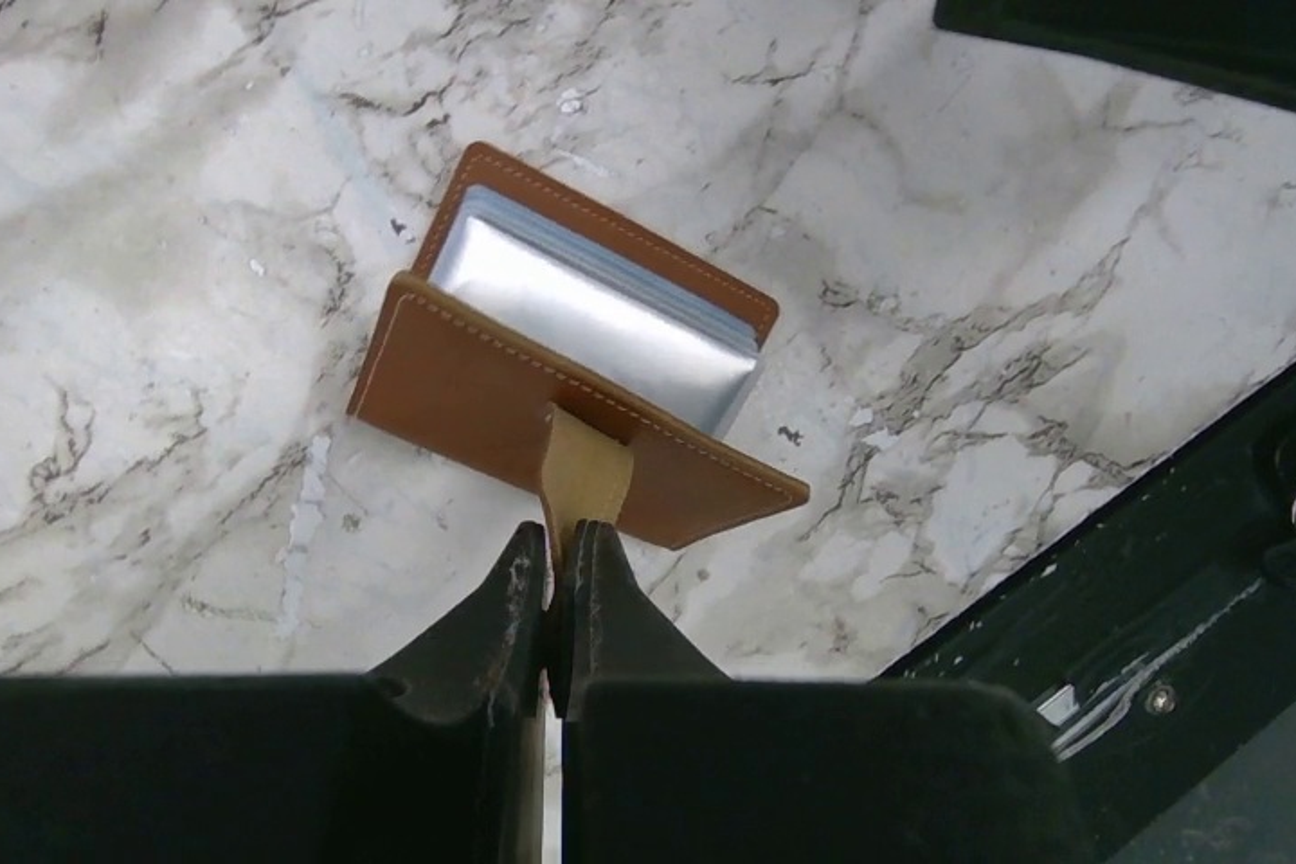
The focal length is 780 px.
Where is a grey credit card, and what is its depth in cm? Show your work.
Pixel: (539, 278)
Edges: (451, 229), (747, 389)
Size in pixels = √((747 − 451)² + (389 − 229)²) = 336 px
Real size ≈ 9.3 cm
Depth = focal length × real size / size in pixels = 780 × 9.3 / 336 = 21.6 cm
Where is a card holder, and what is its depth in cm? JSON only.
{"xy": [463, 386], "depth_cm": 18.0}
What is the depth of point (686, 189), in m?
0.235
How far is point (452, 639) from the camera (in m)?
0.088
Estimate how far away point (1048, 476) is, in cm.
27.9
